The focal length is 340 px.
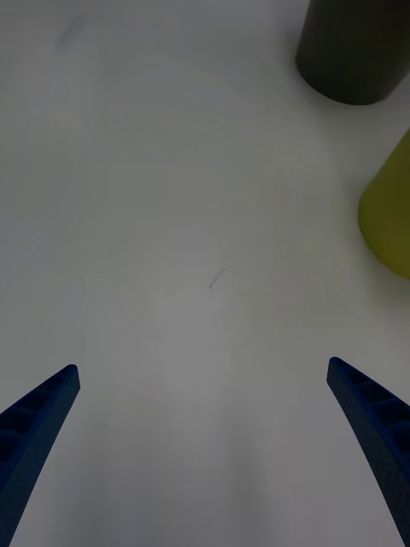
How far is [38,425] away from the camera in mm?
109

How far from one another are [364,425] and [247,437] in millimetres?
203

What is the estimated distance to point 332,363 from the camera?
158 millimetres

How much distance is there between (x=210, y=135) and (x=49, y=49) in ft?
0.839

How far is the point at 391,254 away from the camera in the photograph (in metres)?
0.375

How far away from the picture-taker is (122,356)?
316 millimetres

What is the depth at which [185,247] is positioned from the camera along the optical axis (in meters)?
0.369

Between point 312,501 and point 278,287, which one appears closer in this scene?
point 312,501

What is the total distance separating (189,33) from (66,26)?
0.177 m

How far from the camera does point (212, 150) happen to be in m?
0.425

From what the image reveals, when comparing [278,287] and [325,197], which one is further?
[325,197]

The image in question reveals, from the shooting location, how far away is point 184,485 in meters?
0.282

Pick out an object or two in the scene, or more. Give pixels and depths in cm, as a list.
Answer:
- gray bin (354, 51): 42.5 cm

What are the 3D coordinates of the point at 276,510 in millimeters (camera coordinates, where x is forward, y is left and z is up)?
(283, -64, -200)

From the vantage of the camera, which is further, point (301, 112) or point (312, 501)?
point (301, 112)

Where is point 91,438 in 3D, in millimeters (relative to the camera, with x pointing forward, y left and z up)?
(286, 94, -140)

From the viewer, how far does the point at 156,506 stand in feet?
0.899

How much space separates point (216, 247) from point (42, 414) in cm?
28.2
